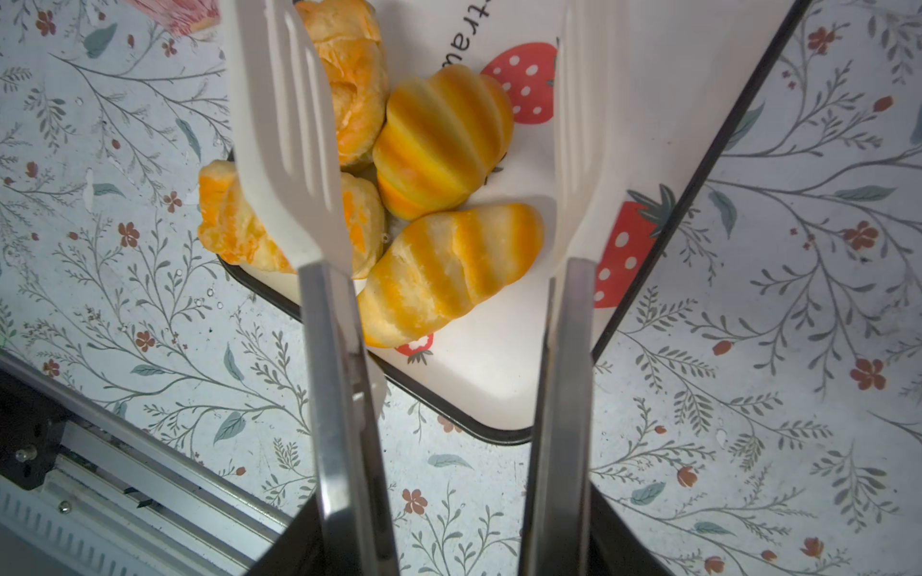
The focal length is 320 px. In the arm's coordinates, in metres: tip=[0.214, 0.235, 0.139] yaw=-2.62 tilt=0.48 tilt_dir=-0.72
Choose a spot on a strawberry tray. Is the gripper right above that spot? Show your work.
Strawberry tray: at (498, 379)
Going straight down, the gripper lands at: (484, 358)
Gap right in the image ≈ 0.009 m
Gap up in the image ≈ -0.013 m
Image right, in the arm's axes = (cos(yaw), sin(yaw)) = (cos(-2.62), sin(-2.62)) = (-0.867, -0.498)
Image up, in the arm's axes = (-sin(yaw), cos(yaw)) = (0.498, -0.867)
Move = gap right × image right + gap up × image up = 0.009 × (-0.867, -0.498) + (-0.013) × (0.498, -0.867) = (-0.014, 0.007) m
New position = tip + move = (0.214, 0.235) + (-0.014, 0.007) = (0.200, 0.242) m
Length of the move = √((-0.014)² + 0.007²) = 0.016 m
Lined up (within 0.02 m)? 0.016 < 0.02, so yes
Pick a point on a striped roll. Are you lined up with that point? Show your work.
Striped roll: at (449, 269)
Going straight down, the gripper lands at: (484, 358)
Gap right in the image ≈ -0.016 m
Gap up in the image ≈ 0.054 m
Image right, in the arm's axes = (cos(yaw), sin(yaw)) = (cos(-2.62), sin(-2.62)) = (-0.867, -0.498)
Image up, in the arm's axes = (-sin(yaw), cos(yaw)) = (0.498, -0.867)
Move = gap right × image right + gap up × image up = -0.016 × (-0.867, -0.498) + 0.054 × (0.498, -0.867) = (0.041, -0.039) m
New position = tip + move = (0.214, 0.235) + (0.041, -0.039) = (0.255, 0.196) m
Length of the move = √(0.041² + (-0.039)²) = 0.057 m
Lined up (within 0.02 m)? 0.057 ≥ 0.02, so no
